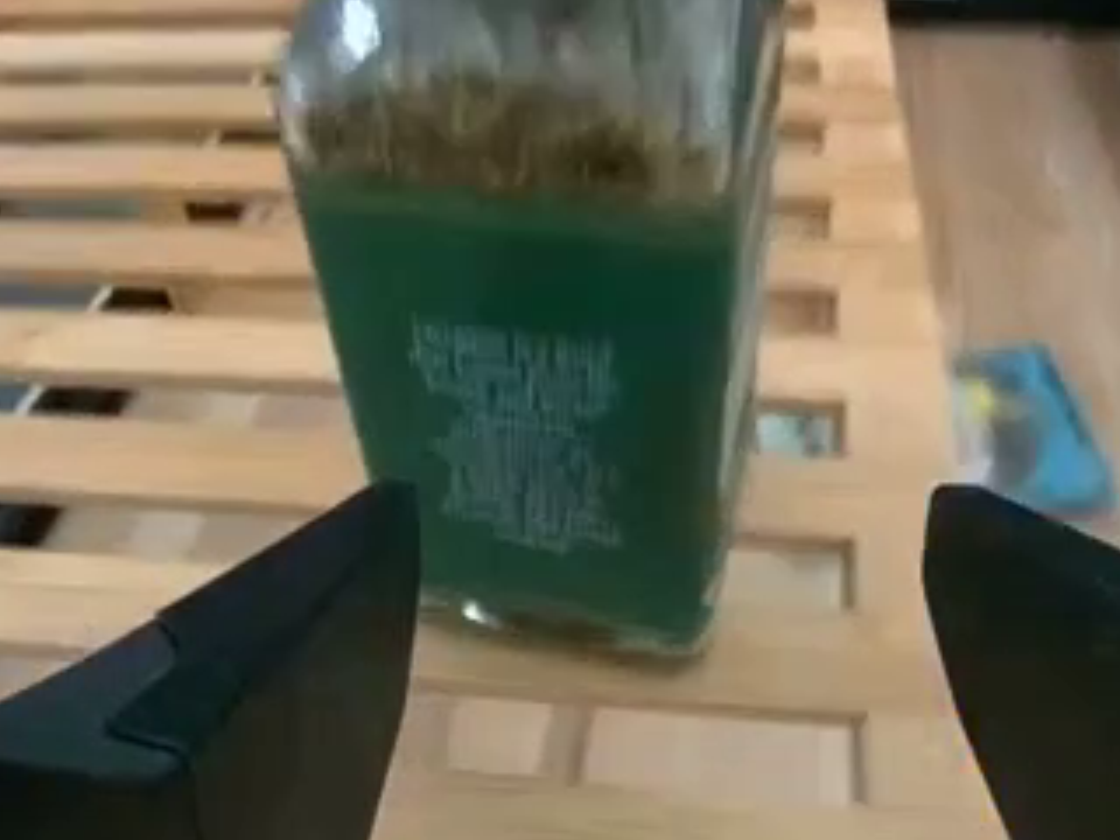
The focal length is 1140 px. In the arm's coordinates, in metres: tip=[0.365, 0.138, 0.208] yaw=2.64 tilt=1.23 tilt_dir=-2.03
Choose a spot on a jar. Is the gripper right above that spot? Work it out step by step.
Jar: at (526, 204)
Where the gripper would land: (666, 792)
Offset right in the image ≈ -0.009 m
Offset up in the image ≈ 0.016 m
Image right, in the arm's axes = (cos(yaw), sin(yaw)) = (cos(2.64), sin(2.64)) = (-0.877, 0.481)
Image up, in the arm's axes = (-sin(yaw), cos(yaw)) = (-0.481, -0.877)
Move = offset right × image right + offset up × image up = -0.009 × (-0.877, 0.481) + 0.016 × (-0.481, -0.877) = (0.000, -0.018) m
Target = tip + move = (0.365, 0.138) + (0.000, -0.018) = (0.365, 0.120) m
Distance to move = √(0.000² + (-0.018)²) = 0.018 m
Lined up (within 0.02 m)? 0.018 < 0.02, so yes
